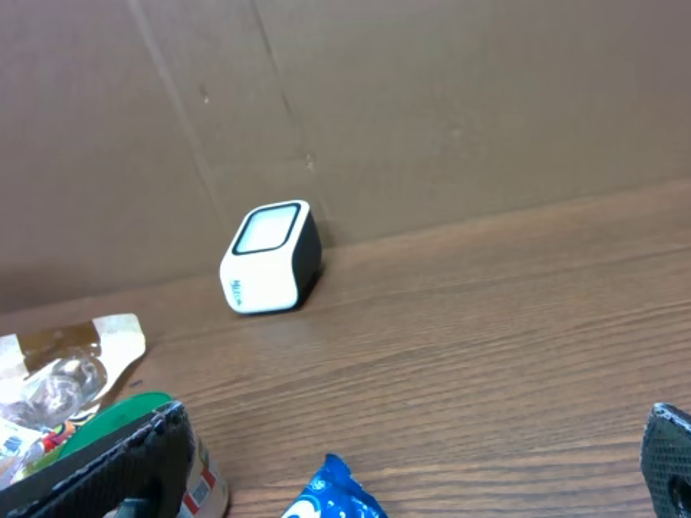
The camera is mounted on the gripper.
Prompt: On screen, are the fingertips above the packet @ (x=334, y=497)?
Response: yep

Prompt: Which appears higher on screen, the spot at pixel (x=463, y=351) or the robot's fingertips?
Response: the spot at pixel (x=463, y=351)

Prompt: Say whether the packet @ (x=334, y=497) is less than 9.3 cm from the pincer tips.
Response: nope

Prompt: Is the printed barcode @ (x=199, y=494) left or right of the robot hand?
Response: left

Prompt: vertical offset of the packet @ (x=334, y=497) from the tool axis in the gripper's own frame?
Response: 153 mm down

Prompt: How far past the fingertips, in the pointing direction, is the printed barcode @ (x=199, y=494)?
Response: 122 mm

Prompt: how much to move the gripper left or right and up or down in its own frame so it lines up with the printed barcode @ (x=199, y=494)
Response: 131 mm to the left, 175 mm down

